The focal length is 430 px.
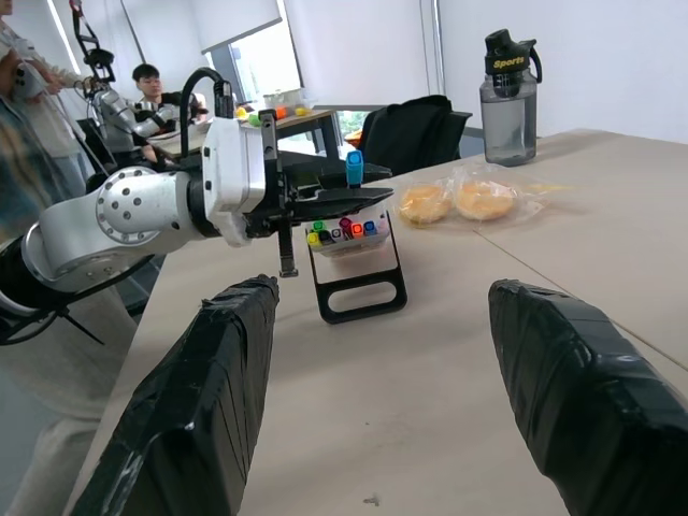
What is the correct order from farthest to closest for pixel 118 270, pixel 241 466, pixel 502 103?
pixel 502 103 > pixel 118 270 > pixel 241 466

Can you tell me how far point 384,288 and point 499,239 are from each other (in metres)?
0.151

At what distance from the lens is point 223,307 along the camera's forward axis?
0.254ft

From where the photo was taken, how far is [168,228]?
287 mm

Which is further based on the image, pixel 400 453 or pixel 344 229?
pixel 344 229

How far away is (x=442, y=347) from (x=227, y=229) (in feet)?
0.586

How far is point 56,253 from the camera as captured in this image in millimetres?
289

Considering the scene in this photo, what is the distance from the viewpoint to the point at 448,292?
0.382m

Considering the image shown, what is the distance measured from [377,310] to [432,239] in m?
0.162

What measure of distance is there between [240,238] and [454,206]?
1.033 ft

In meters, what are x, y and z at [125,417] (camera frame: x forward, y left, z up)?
(0.060, 0.030, -0.022)

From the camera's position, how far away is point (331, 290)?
1.212 ft

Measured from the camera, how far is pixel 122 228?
287 mm

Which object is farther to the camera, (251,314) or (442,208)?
(442,208)

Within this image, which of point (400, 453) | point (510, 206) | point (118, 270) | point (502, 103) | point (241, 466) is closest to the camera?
point (241, 466)

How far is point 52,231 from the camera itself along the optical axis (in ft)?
0.946

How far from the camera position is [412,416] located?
26.6 cm

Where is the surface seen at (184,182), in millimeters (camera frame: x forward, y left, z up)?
(288, 105, 53)

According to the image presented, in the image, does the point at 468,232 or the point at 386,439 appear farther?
the point at 468,232

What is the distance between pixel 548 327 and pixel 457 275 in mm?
342

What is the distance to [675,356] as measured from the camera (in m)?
0.261

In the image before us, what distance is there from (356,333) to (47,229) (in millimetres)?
242

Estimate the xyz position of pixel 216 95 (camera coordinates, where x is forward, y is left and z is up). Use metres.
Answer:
(0.268, 0.077, 0.105)
